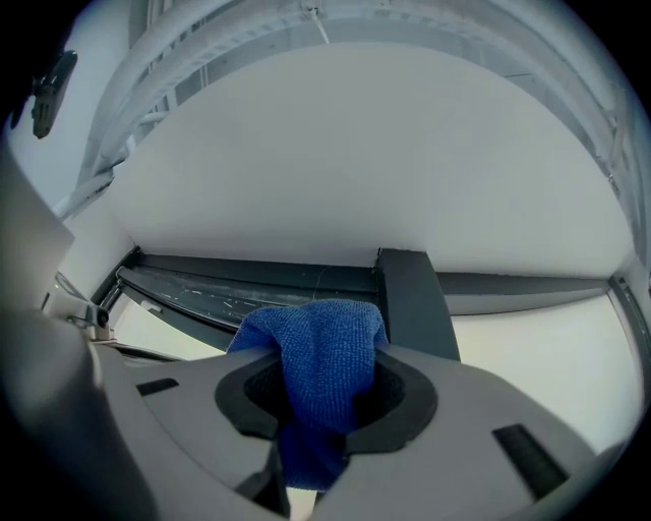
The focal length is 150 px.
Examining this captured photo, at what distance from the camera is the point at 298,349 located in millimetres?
71

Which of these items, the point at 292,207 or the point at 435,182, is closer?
the point at 435,182

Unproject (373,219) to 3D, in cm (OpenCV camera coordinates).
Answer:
(6.6, -5.8, 20.3)

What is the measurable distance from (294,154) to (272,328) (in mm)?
180

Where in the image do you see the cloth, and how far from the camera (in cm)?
(323, 350), 7.0 cm

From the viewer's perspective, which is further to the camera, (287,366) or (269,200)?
(269,200)

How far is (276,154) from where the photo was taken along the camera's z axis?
0.517ft

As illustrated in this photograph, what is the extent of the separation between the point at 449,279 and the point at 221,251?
464 mm

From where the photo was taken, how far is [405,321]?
0.150 meters

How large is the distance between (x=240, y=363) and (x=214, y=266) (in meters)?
0.327

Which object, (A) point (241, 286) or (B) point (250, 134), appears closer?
(B) point (250, 134)

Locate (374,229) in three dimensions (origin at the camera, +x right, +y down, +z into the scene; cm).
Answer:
(7.1, -4.6, 21.5)

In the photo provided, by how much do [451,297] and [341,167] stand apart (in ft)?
0.863

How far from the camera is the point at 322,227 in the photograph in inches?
8.92

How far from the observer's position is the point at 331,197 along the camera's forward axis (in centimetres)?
19.1

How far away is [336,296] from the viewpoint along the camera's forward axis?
0.233 m

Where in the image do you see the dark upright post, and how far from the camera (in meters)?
(407, 296), 0.172 meters

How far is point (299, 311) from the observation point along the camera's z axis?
0.291ft

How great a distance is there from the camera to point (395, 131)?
12.3 cm
